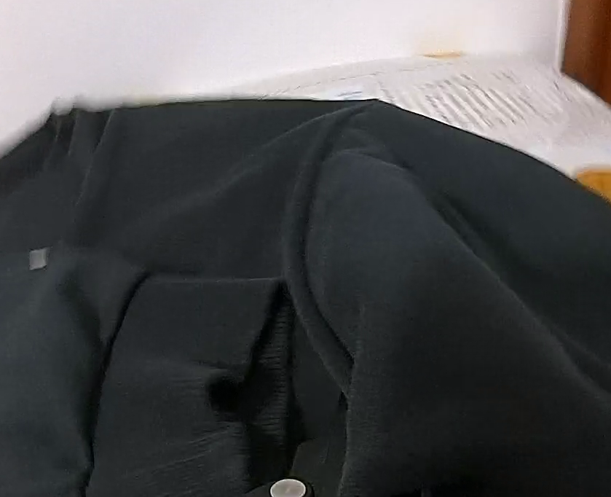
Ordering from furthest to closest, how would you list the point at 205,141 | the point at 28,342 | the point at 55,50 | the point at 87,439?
the point at 55,50 → the point at 205,141 → the point at 28,342 → the point at 87,439

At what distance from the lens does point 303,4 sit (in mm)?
301

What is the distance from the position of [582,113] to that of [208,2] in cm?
28.4

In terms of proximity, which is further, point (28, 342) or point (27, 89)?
point (27, 89)

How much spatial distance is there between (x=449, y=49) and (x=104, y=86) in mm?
281

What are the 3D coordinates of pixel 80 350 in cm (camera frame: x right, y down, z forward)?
(-8.9, 3.7, 15.6)

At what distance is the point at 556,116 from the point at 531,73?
0.283 feet

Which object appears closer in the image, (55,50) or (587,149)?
(587,149)

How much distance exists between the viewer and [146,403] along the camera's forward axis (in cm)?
14.1

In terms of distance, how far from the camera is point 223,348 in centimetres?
14.6

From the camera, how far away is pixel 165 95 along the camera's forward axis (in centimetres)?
33.5

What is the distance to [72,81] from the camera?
0.313 m

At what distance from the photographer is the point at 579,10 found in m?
0.294

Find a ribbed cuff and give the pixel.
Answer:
(210,453)

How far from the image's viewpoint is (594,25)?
0.951ft

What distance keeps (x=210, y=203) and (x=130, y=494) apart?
0.117 m

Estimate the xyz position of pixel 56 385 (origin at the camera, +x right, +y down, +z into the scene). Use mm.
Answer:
(-97, 48, 146)

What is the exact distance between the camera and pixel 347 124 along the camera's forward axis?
197mm
